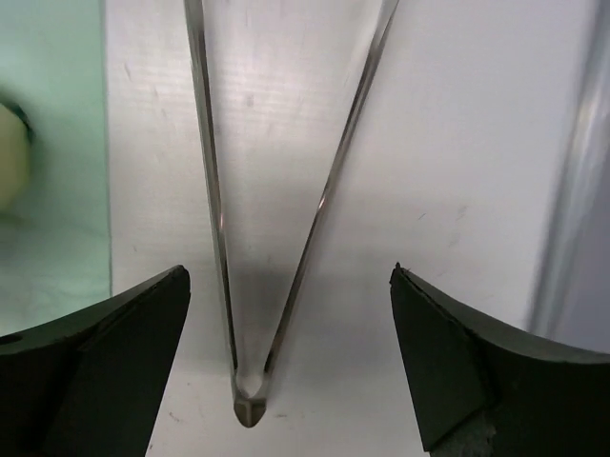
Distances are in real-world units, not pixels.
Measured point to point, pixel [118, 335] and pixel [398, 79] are 16.2 cm apart.
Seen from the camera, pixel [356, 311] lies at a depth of 20.8 cm.
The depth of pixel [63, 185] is 18.2 cm.
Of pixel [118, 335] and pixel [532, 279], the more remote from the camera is pixel [532, 279].
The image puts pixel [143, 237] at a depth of 19.1 cm.
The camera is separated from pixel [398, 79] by 18.0 cm.
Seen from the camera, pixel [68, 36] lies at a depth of 16.7 cm.
